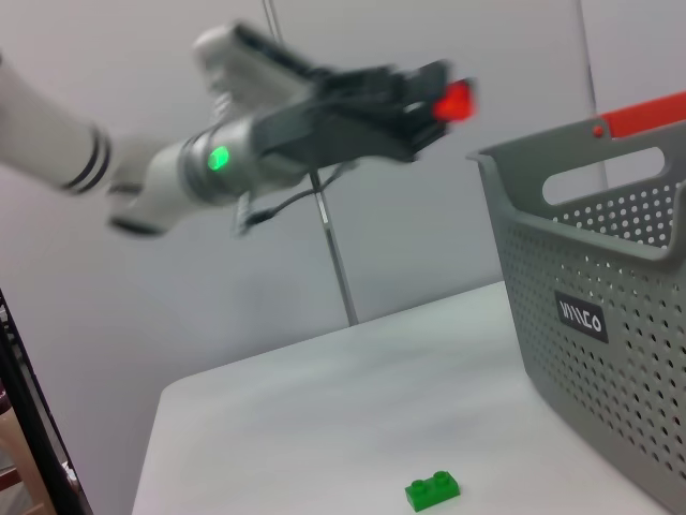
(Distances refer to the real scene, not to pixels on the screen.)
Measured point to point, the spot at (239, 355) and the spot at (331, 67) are 36.3 cm apart.
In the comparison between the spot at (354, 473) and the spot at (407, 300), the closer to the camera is the spot at (354, 473).
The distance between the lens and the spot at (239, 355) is 80.6 cm.
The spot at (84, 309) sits 77.6 cm from the camera.
